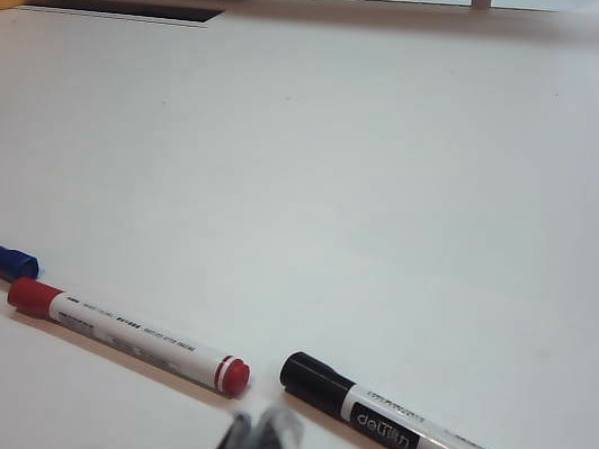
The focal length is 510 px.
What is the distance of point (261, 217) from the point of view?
33.0cm

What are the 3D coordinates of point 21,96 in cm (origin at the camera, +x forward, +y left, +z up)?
(51.4, 27.7, 12.8)

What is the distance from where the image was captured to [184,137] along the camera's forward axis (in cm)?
42.4

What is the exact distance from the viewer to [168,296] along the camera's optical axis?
0.922ft

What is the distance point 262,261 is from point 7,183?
0.221 m

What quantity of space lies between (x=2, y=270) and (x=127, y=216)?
0.079m

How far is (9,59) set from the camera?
0.606 m

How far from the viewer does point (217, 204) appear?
346 millimetres

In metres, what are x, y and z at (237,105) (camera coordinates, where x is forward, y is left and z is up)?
(0.465, 0.057, 0.109)

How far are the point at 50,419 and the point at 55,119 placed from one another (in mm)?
319

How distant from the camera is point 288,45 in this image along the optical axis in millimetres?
573

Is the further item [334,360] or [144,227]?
[144,227]

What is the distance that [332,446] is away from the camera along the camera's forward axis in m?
0.208

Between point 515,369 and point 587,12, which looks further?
point 587,12

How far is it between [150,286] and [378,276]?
128 mm

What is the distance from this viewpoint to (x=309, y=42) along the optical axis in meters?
0.578

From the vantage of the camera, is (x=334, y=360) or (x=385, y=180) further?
(x=385, y=180)

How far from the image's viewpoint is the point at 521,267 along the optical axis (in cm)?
27.9

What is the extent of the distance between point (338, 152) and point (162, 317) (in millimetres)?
187

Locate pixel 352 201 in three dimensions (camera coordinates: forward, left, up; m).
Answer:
(0.337, -0.035, 0.015)

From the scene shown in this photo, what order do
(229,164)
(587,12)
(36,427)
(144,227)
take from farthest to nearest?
(587,12) > (229,164) > (144,227) > (36,427)

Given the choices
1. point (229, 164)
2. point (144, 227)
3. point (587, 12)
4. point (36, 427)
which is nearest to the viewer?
point (36, 427)

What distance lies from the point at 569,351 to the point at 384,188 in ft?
0.503
